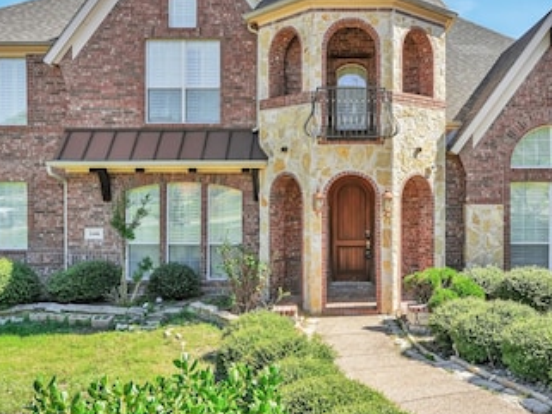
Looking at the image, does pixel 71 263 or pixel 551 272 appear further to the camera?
pixel 71 263

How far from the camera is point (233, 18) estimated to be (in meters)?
15.5

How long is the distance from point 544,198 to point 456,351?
627 centimetres

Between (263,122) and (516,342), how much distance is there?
877 centimetres

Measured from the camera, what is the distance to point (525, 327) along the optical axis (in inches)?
342

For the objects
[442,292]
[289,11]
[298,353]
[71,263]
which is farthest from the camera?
[71,263]

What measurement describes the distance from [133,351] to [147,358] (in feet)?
2.15

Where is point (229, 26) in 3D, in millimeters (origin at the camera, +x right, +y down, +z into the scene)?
(-1225, -4949, 15475)

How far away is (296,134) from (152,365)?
6.31m

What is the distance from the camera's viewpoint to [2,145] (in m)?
16.8

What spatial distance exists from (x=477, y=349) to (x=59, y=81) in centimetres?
1328

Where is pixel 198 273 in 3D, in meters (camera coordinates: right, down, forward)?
(-2.04, 1.81, 15.80)

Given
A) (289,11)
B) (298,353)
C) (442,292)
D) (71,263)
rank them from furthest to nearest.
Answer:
(71,263)
(289,11)
(442,292)
(298,353)

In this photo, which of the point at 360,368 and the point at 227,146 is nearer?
the point at 360,368

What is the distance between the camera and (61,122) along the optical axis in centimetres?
1654

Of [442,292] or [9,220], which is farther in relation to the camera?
[9,220]

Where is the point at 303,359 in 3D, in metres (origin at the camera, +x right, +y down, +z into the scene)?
(0.37, 1.92, 7.16)

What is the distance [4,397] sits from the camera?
9.21 meters

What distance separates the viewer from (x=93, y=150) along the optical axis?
1545 centimetres

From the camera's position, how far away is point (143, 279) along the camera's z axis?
1601 cm

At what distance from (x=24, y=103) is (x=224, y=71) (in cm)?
581

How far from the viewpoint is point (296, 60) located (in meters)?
14.9

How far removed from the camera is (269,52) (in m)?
14.7
